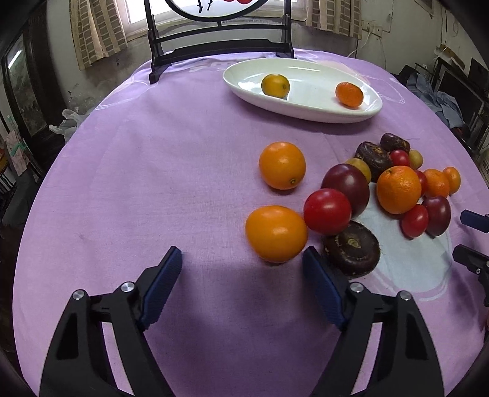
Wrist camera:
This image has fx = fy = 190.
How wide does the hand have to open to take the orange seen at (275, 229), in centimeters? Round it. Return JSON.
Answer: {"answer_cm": 3}
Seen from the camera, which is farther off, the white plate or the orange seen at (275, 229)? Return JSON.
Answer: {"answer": "white plate"}
